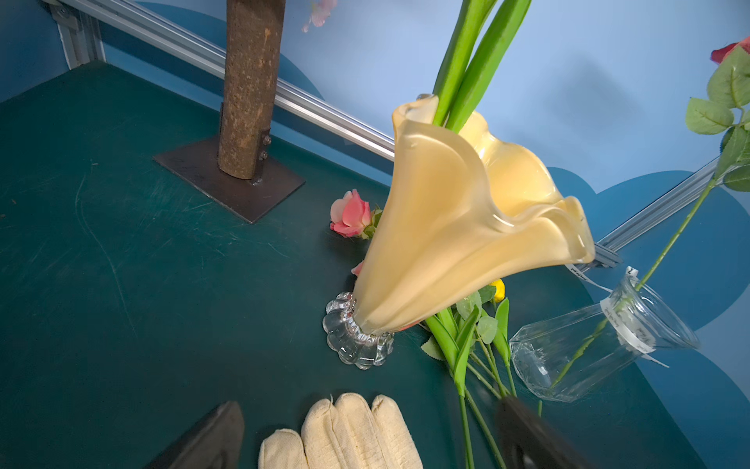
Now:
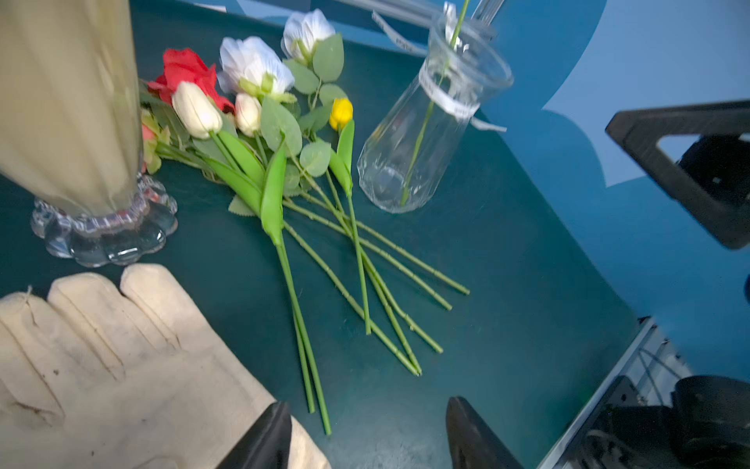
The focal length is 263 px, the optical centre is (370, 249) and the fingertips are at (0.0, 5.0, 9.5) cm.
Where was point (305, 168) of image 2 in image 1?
[481, 336]
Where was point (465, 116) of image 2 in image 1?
[645, 353]
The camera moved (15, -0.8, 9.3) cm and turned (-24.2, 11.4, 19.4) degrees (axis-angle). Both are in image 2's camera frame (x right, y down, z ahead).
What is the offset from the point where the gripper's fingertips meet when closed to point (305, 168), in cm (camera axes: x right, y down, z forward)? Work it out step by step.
Same point in image 1: (481, 336)
Lens distortion: small
Without the rotation = (481, 336) rotated by (24.2, -11.4, -19.4) degrees = (424, 192)
Shift in x = 424 - 305 = 119 px
Pixels from centre = 424 - 370 = 54 px
Depth = (focal length · move right - pixels from centre · move ahead) / shift = (263 · 15 - 54 · 9.3) / 119 = (3945 - 502.2) / 119 = 3442.8 / 119 = 28.9 cm
Right of the camera ≈ -7.2 cm
Down from the camera ≈ -8.4 cm
Offset = (right, down, depth) - fingertips = (-7.2, -8.4, 28.9) - (0.0, 5.0, 9.5) = (-7.2, -13.4, 19.4) cm
Would the fingertips close on that exact spot? no
